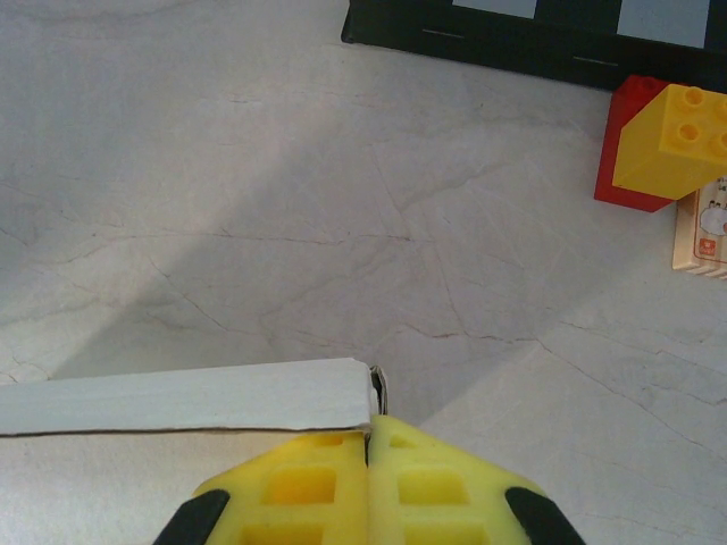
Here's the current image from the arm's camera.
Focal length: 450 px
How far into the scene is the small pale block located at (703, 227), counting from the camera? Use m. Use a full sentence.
The camera sees the small pale block located at (703, 227) at a depth of 0.218 m.
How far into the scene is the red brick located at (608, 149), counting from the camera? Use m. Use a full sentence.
The camera sees the red brick located at (608, 149) at a depth of 0.234 m.
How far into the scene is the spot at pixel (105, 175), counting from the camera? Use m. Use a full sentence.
The camera sees the spot at pixel (105, 175) at a depth of 0.252 m.
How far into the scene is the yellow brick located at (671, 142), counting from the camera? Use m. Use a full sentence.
The camera sees the yellow brick located at (671, 142) at a depth of 0.181 m.
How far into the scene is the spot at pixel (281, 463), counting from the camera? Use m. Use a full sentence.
The camera sees the spot at pixel (281, 463) at a depth of 0.071 m.
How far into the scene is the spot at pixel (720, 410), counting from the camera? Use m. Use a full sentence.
The camera sees the spot at pixel (720, 410) at a depth of 0.215 m.
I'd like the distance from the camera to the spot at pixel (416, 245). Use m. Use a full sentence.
From the look of it, the spot at pixel (416, 245) is 0.237 m from the camera.
